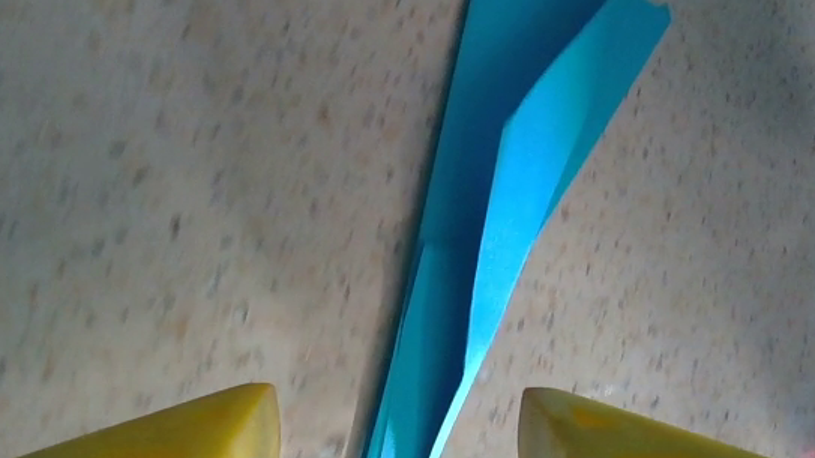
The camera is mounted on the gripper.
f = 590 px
How far apart are the jaw tips and the paper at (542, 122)? In millimeters, please. Digits only.

100

